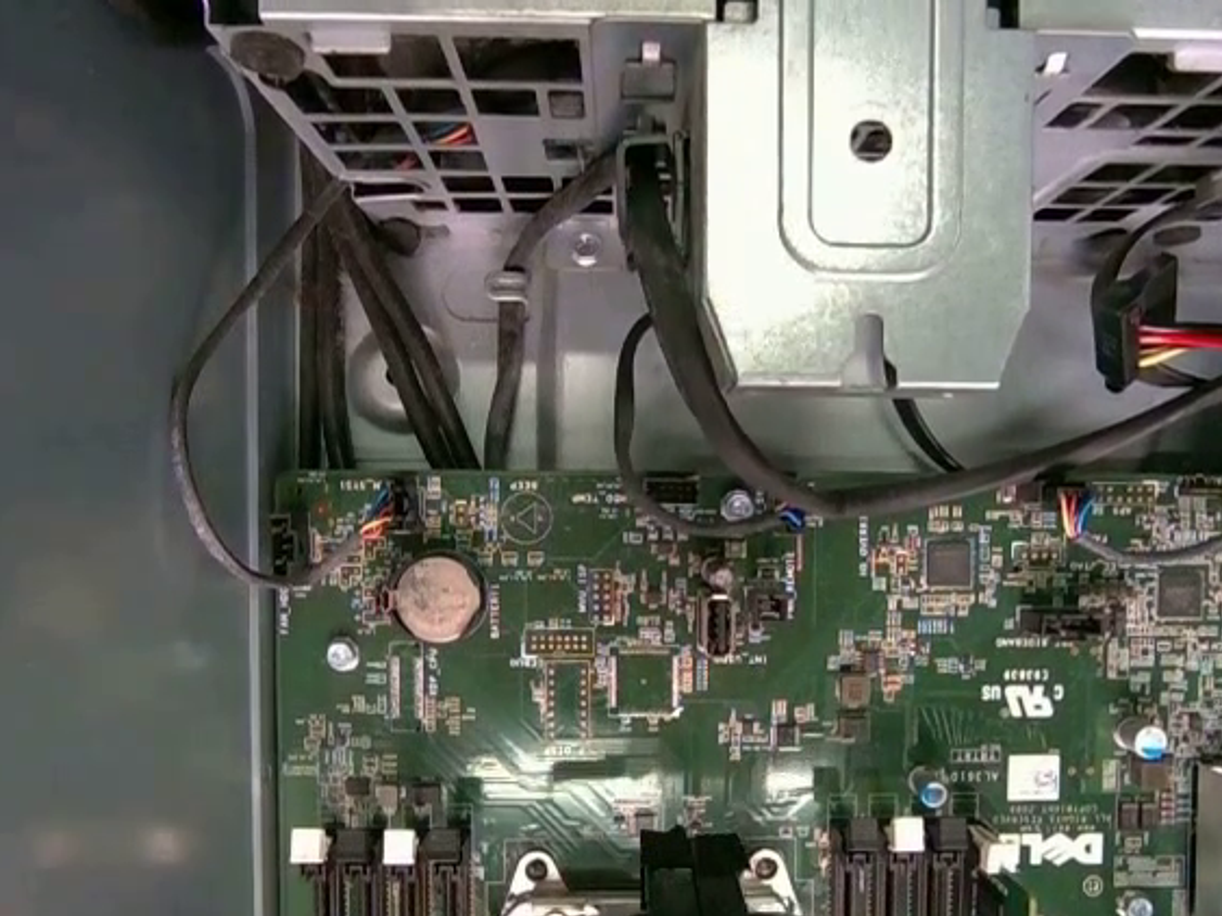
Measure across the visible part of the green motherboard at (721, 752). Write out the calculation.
True size: about 22.8 cm
Endpoints: (278, 743), (1203, 762)
Size in pixels = sqrt((1203 - 278)^2 + (762 - 743)^2) = 925 px
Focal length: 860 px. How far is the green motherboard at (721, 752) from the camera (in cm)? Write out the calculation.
Distance = focal length * true size / size in pixels = 860 * 22.8 / 925 = 21.2 cm
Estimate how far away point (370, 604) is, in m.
0.206
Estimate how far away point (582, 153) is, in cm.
17.3
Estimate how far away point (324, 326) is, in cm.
21.6
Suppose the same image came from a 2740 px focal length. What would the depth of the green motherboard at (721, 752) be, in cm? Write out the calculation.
Distance = focal length * true size / size in pixels = 2740 * 22.8 / 925 = 67.5 cm
